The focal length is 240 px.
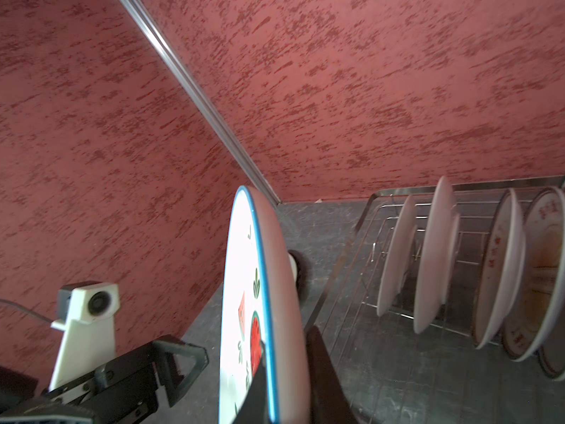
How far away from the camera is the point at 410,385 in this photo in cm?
33.2

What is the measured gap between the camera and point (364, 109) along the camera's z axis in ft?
1.65

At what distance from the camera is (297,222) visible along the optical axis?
788 mm

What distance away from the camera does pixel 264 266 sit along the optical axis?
77 mm

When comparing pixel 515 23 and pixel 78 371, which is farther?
pixel 515 23

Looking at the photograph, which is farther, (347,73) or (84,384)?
(347,73)

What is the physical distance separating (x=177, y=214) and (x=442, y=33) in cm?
74.6

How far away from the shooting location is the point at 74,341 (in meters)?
0.23

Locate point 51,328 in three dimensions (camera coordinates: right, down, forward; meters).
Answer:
(-0.533, 0.252, 0.574)

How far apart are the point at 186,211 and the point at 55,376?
0.58 m

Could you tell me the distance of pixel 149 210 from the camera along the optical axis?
27.66 inches

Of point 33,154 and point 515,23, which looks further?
point 33,154

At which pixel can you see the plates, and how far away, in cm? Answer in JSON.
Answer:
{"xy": [432, 253], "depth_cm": 24.6}

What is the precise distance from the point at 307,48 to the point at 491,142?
15.21 inches

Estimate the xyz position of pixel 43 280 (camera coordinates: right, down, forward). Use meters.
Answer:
(-0.543, 0.145, 0.565)

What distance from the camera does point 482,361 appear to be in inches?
12.00

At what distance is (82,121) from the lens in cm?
60.6

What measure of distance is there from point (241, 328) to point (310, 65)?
50.6cm
